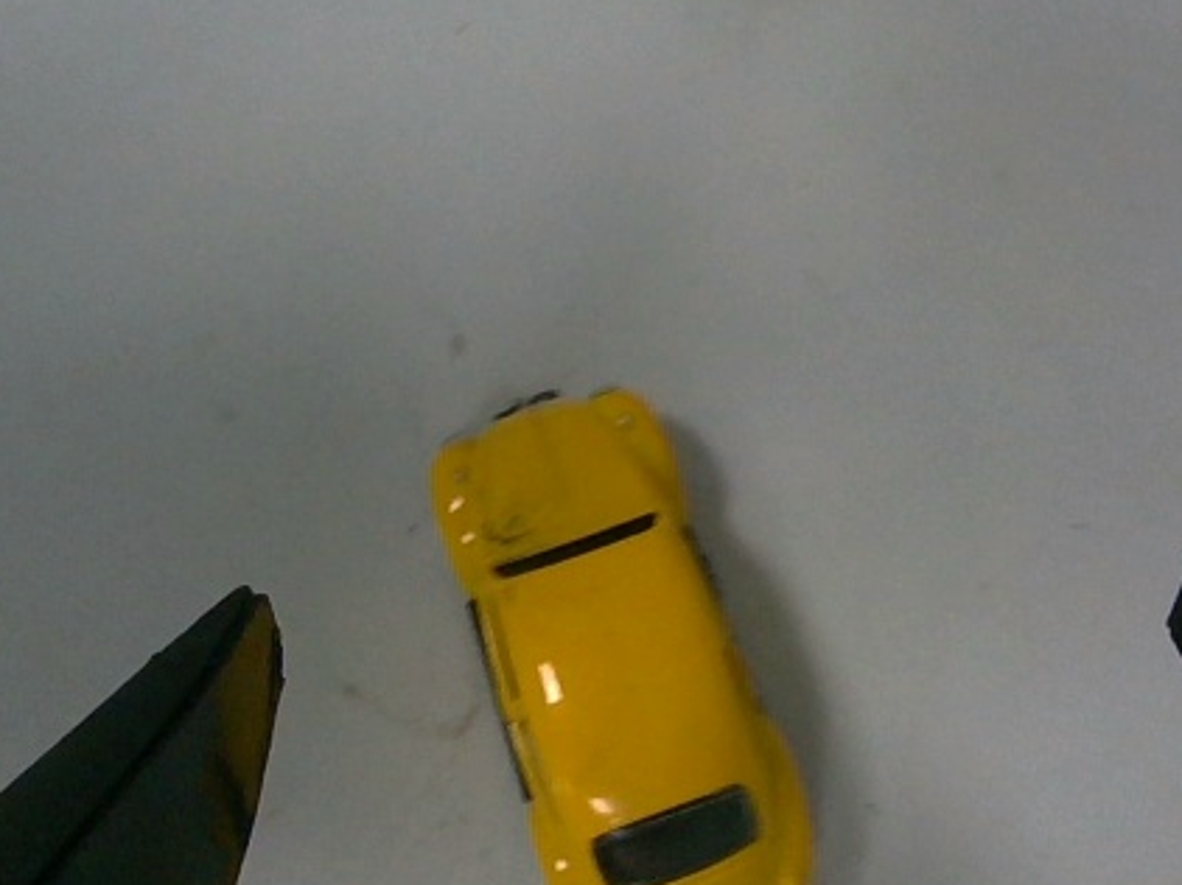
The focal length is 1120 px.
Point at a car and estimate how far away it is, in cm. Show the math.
Position in the image: (654, 765)
Edge pixels: (502, 730), (741, 659)
Size in pixels = sqrt((741 - 502)^2 + (730 - 659)^2) = 249 px
Physical size ≈ 4.2 cm
Depth = focal length * physical size / size in pixels = 1120 * 4.2 / 249 = 18.9 cm
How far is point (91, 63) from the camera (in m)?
0.30
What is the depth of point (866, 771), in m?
0.21
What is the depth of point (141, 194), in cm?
28.2
